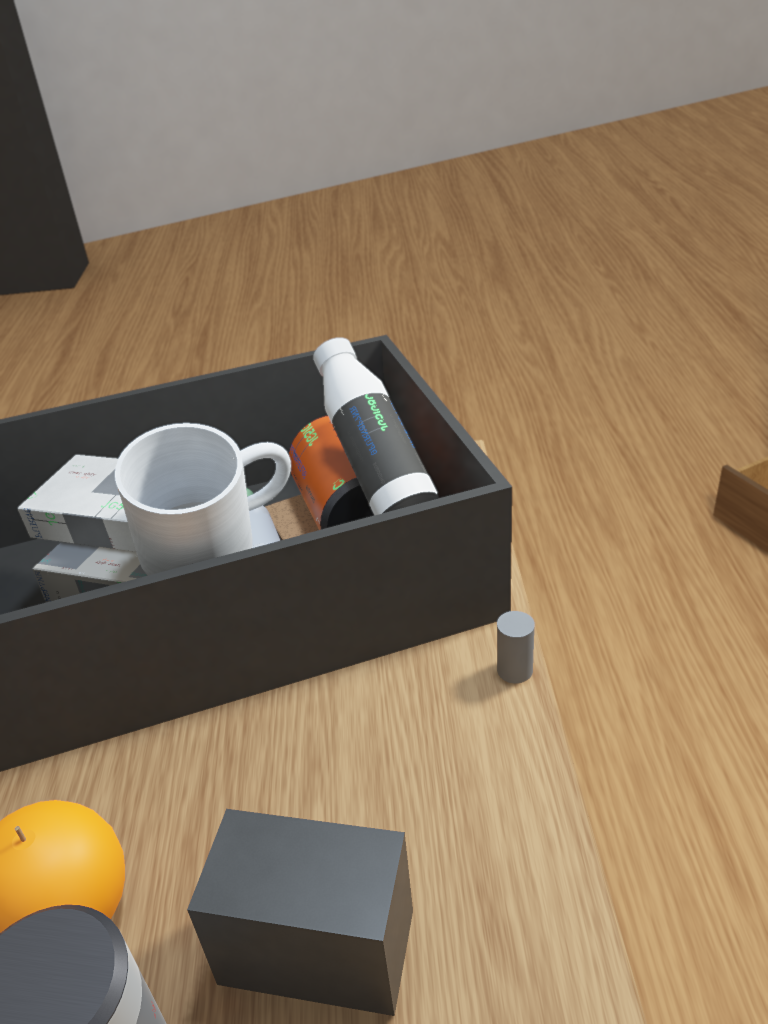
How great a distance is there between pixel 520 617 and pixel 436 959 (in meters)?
0.22

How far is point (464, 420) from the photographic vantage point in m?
2.07

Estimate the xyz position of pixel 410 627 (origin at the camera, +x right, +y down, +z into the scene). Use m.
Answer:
(0.019, 0.083, 0.624)

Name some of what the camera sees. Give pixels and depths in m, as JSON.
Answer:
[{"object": "mug", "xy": [191, 481], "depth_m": 0.608}, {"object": "cylinder", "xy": [515, 646], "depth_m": 0.579}]

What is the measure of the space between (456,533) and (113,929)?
1.055ft

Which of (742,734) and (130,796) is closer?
(130,796)

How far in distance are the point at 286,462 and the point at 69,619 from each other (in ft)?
0.56

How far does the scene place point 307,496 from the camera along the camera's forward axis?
0.68m

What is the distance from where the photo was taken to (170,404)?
2.438 feet

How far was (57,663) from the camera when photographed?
540mm

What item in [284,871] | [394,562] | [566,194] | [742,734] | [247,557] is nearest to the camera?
[284,871]

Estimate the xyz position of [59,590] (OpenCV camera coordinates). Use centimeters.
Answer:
(-23.0, 5.6, 61.9)

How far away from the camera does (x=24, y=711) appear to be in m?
0.55

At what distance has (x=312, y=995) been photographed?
0.44 metres

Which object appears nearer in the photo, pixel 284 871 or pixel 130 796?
pixel 284 871

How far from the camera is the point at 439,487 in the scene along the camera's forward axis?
2.349 feet

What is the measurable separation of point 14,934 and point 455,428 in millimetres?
424

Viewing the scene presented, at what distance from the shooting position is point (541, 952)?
453 millimetres
